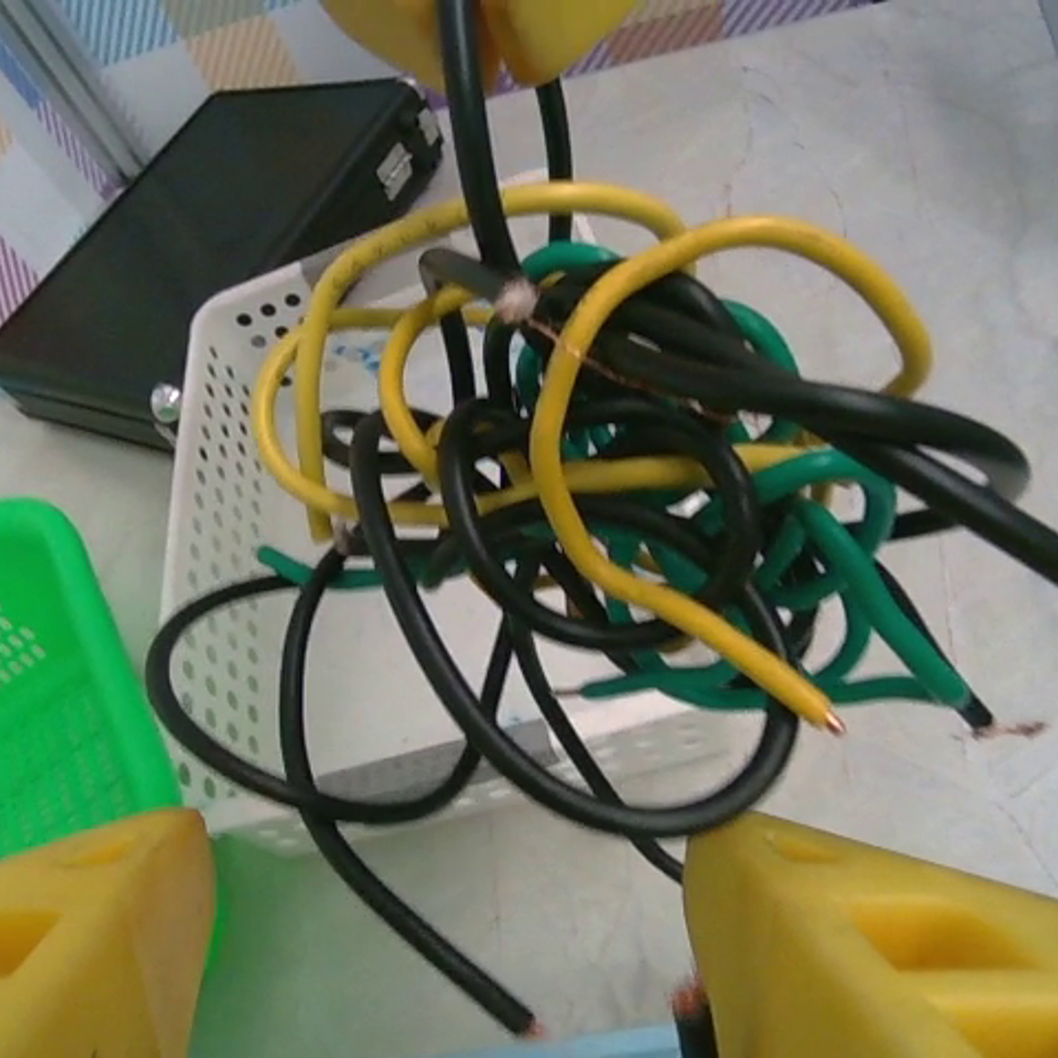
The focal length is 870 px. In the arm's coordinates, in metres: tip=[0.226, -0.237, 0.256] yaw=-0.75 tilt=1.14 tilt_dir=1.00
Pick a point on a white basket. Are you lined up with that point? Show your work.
White basket: at (360, 662)
Going straight down, the gripper lands: below the image
Error right in the image ≈ -0.129 m
Error up in the image ≈ 0.169 m
Image right, in the arm's axes = (cos(yaw), sin(yaw)) = (cos(-0.75), sin(-0.75)) = (0.732, -0.682)
Image up, in the arm's axes = (-sin(yaw), cos(yaw)) = (0.682, 0.732)
Move = error right · image right + error up · image up = -0.129 · (0.732, -0.682) + 0.169 · (0.682, 0.732) = (0.021, 0.212) m
Goal = tip + move = (0.226, -0.237) + (0.021, 0.212) = (0.247, -0.025) m
Distance to move = √(0.021² + 0.212²) = 0.213 m
Lined up (within 0.02 m)? 0.213 ≥ 0.02, so no
